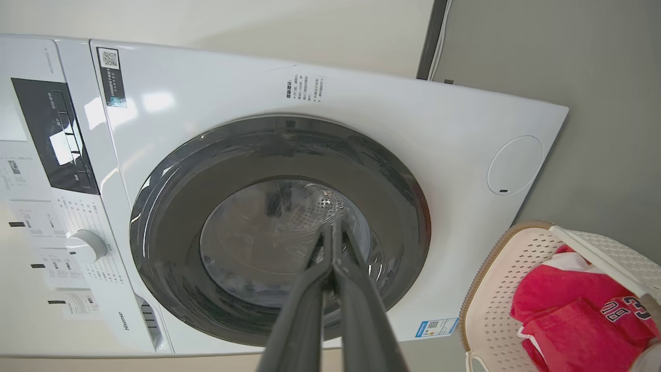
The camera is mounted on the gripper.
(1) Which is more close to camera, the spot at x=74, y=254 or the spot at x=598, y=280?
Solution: the spot at x=598, y=280
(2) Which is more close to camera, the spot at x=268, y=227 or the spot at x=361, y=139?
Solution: the spot at x=361, y=139
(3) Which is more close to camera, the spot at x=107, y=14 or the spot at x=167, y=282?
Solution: the spot at x=167, y=282
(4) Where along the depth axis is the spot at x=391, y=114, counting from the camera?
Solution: around 36.2 cm
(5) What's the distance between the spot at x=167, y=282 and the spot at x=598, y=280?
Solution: around 64.4 cm
